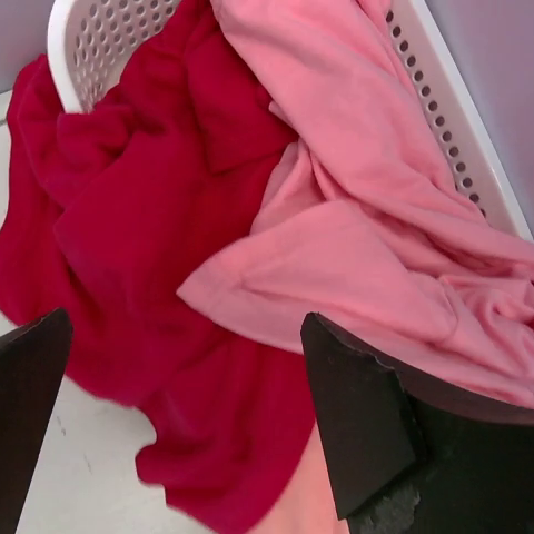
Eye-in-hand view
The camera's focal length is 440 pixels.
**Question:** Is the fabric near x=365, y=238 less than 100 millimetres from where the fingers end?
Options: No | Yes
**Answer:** No

